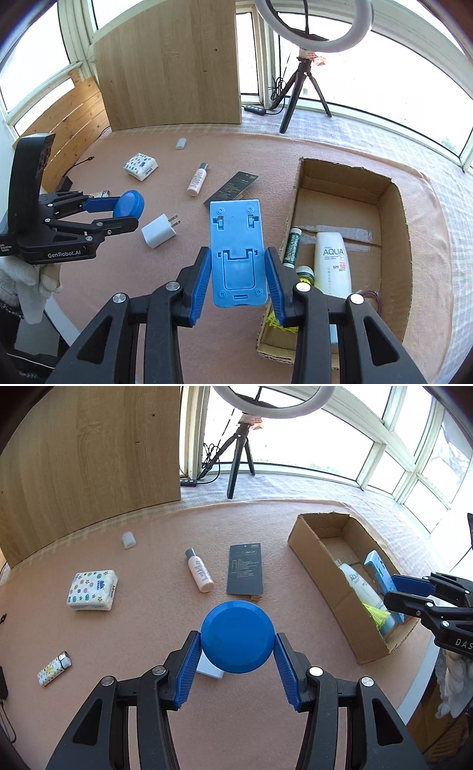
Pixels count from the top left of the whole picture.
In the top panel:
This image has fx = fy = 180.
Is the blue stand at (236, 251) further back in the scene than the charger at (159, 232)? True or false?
false
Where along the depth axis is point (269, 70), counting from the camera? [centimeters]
38.9cm
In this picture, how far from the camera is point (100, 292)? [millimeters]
219mm
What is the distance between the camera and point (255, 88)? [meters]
0.492m
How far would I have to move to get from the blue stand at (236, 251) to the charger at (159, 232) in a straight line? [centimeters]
18.2cm
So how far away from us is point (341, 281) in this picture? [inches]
6.7in
